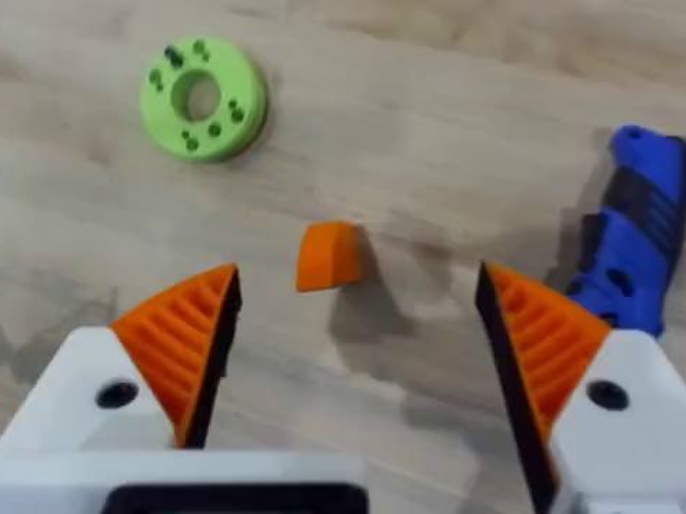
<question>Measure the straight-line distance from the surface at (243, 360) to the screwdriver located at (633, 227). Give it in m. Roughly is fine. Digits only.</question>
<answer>0.26</answer>
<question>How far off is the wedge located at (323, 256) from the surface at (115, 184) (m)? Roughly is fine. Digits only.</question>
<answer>0.20</answer>
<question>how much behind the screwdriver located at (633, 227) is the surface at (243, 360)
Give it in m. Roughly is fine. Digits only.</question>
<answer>0.08</answer>
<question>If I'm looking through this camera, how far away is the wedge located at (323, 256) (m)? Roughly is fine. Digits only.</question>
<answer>0.28</answer>
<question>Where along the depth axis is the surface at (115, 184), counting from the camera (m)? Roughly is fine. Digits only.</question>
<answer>0.40</answer>
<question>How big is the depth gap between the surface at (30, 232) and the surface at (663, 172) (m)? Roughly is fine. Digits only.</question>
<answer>0.13</answer>
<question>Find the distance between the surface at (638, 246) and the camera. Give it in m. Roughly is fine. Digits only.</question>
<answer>0.29</answer>
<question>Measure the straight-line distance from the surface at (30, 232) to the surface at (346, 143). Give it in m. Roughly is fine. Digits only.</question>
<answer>0.26</answer>
